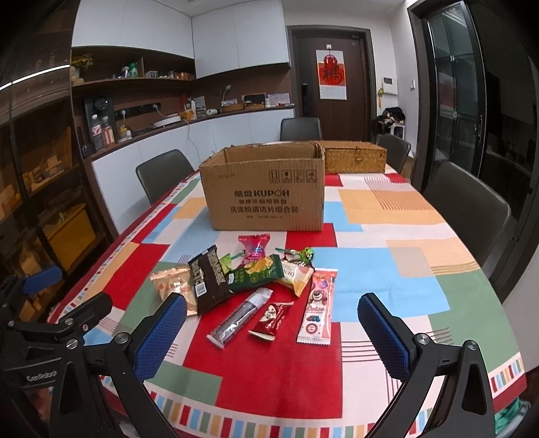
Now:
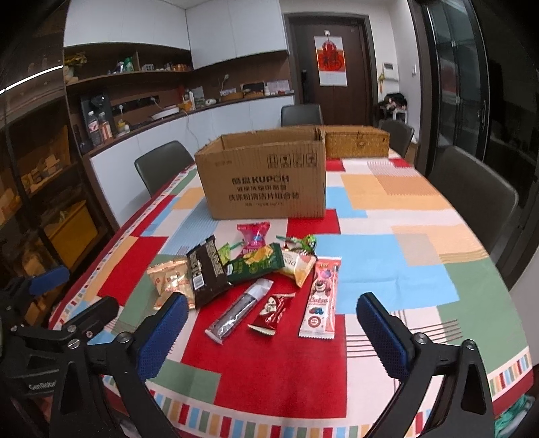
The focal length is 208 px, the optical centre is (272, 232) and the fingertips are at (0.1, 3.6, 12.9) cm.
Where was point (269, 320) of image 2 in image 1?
[269, 326]
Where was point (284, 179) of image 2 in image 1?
[284, 194]
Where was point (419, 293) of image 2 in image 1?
[411, 303]
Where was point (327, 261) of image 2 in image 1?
[324, 272]
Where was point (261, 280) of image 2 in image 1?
[262, 289]
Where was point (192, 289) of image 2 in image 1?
[195, 296]
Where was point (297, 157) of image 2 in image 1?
[297, 173]
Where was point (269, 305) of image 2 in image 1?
[269, 312]
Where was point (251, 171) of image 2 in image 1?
[253, 185]
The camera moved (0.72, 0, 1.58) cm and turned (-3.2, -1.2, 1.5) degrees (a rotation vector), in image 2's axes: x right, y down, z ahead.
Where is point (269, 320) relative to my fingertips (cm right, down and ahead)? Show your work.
In image 1: (269, 326)
Lens distortion: small
With the camera's turn undone = (269, 326) rotated by (3.2, 1.2, -1.5) degrees = (276, 312)
Parallax in y = 312 - 320 = -8 px, too small to triangulate
Estimated depth ≈ 21.5 cm
Right of the camera ≈ -0.4 cm
Down from the camera ≈ 9.7 cm
Offset = (right, down, depth) - fingertips = (-0.4, 9.7, 21.5) - (0.1, 3.6, 12.9) = (-0.5, 6.1, 8.6) cm
If I closed now, would that point be between the fingertips? no
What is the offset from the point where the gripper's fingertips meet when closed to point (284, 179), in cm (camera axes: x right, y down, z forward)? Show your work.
In image 1: (284, 194)
Lens distortion: small
With the camera's turn undone = (284, 194) rotated by (3.2, 1.2, -1.5) degrees = (287, 181)
Parallax in x = 287 - 284 = 3 px, too small to triangulate
Estimated depth ≈ 34.1 cm
Right of the camera = (x - centre x) * depth / focal length = (284 - 272) * 34.1 / 208 = 2.0 cm
Down from the camera = (y - centre y) * depth / focal length = (179 - 232) * 34.1 / 208 = -8.7 cm
Offset = (right, down, depth) - fingertips = (2.0, -8.7, 34.1) - (0.1, 3.6, 12.9) = (1.9, -12.3, 21.2) cm
If I closed now, would that point be between the fingertips? no
